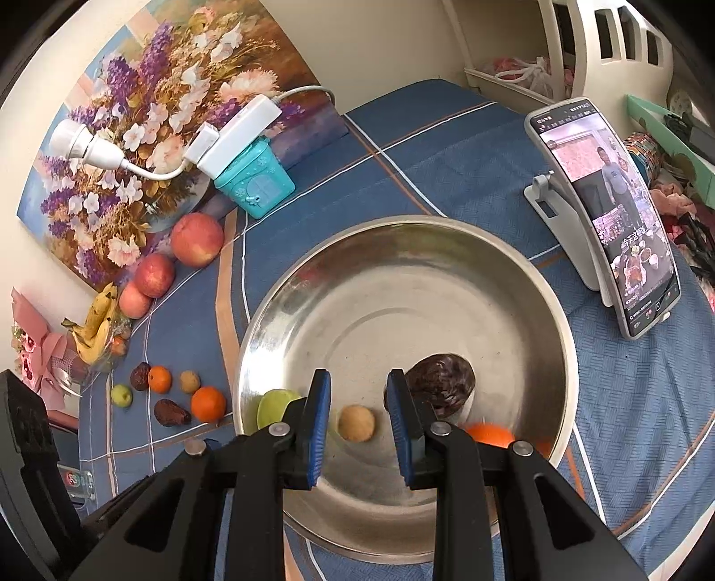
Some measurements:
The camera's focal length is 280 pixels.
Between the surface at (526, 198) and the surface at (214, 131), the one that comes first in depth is the surface at (526, 198).
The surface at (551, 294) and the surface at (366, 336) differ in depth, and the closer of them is the surface at (551, 294).
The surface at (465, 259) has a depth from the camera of 177 mm.
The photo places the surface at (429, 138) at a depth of 270 mm.
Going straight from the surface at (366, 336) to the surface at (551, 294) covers 132 mm.
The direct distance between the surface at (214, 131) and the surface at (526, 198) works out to 326 mm.
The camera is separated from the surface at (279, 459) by 69 mm.
